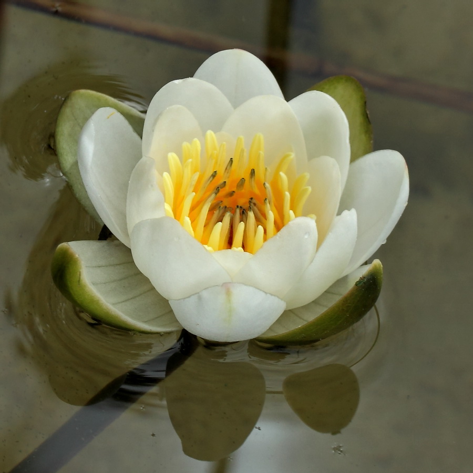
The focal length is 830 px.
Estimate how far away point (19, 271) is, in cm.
23.4
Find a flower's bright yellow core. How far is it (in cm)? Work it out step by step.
Pixel: (232, 194)
Endpoints: (163, 182), (314, 217)
Apparent span = √((314 - 163)² + (217 - 182)²) = 155 px
True span ≈ 4.1 cm
Distance = focal length · true span / apparent span = 830 · 4.1 / 155 = 22.0 cm
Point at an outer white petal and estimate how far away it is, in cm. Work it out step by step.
Pixel: (109, 166)
Endpoints: (104, 108), (120, 240)
Apparent span = √((120 - 104)² + (240 - 108)²) = 133 px
True span ≈ 3.5 cm
Distance = focal length · true span / apparent span = 830 · 3.5 / 133 = 21.8 cm
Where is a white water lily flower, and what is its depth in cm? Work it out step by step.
Pixel: (238, 197)
Endpoints: (80, 163), (393, 226)
Apparent span = √((393 - 80)² + (226 - 163)²) = 319 px
True span ≈ 8.3 cm
Distance = focal length · true span / apparent span = 830 · 8.3 / 319 = 21.6 cm
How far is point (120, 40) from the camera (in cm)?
28.6
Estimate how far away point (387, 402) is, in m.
0.226
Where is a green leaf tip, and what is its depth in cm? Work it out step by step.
Pixel: (73, 130)
Endpoints: (74, 194), (97, 92)
Apparent span = √((97 - 74)² + (194 - 92)²) = 105 px
True span ≈ 2.9 cm
Distance = focal length · true span / apparent span = 830 · 2.9 / 105 = 22.9 cm
